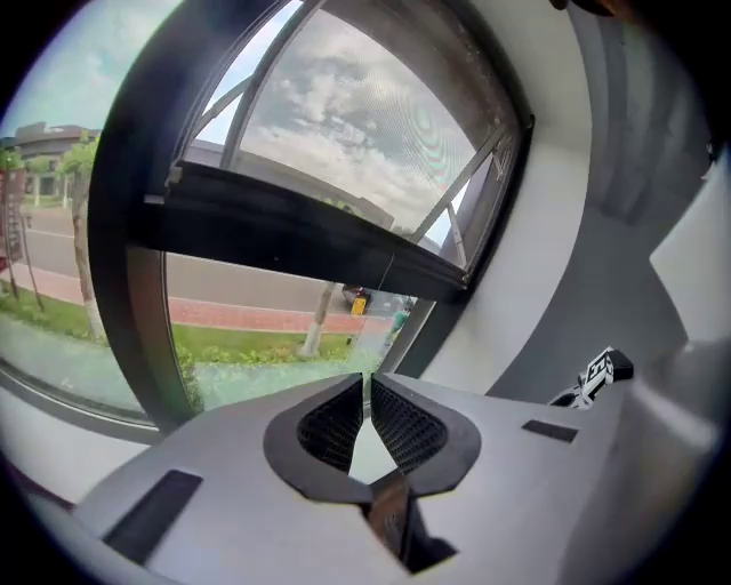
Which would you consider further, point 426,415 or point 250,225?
point 250,225

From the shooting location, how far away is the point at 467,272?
0.589 m

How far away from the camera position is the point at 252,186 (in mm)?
201

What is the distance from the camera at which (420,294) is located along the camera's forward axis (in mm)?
512

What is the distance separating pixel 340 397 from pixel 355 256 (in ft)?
0.930

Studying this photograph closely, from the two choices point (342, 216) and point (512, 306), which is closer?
point (342, 216)

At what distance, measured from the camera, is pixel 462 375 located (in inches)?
22.32

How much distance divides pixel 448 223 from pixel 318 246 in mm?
605

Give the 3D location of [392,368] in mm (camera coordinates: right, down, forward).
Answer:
(141, 388, 820)

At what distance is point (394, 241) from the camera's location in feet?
1.158

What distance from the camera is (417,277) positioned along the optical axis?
0.456 m

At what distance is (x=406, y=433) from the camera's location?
7.2 cm

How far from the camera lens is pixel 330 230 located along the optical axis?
28.5 cm

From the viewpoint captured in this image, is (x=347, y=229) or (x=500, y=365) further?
(x=500, y=365)

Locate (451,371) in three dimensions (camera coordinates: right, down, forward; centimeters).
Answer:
(34.7, 32.0, 60.6)

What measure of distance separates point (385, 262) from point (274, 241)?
0.228 metres

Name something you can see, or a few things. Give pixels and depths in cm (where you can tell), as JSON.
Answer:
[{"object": "insect screen", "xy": [423, 127]}, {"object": "dark crossbar", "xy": [287, 241], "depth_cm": 26.3}]

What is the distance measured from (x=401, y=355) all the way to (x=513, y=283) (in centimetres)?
56.0
